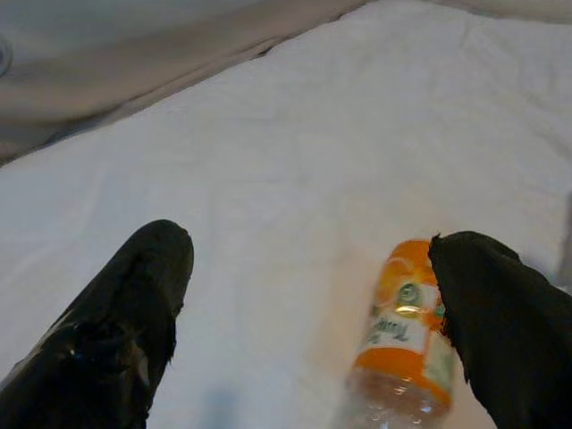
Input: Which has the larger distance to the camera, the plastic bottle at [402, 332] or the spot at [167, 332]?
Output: the plastic bottle at [402, 332]
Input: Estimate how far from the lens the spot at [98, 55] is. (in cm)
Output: 44 cm
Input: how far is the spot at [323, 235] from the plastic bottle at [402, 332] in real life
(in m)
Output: 0.12 m
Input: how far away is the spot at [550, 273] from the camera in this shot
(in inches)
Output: 12 in
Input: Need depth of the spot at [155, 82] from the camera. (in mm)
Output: 497 mm
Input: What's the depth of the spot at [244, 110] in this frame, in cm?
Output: 46 cm
